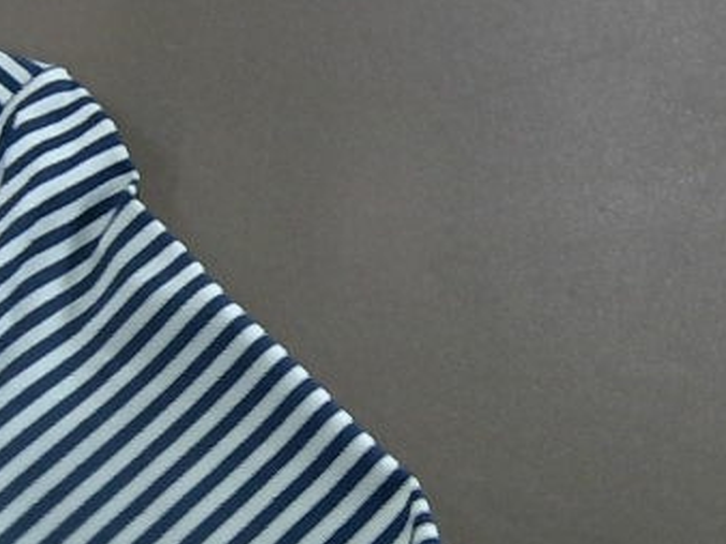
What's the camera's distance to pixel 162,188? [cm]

About 22 cm from the camera.

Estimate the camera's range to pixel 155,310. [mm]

The camera is 206 mm from pixel 155,310.

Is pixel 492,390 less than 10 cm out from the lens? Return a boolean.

False

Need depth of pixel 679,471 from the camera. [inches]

It's 7 in away.

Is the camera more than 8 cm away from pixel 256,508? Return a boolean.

True

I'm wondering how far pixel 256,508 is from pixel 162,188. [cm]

Around 7 cm, point to point.

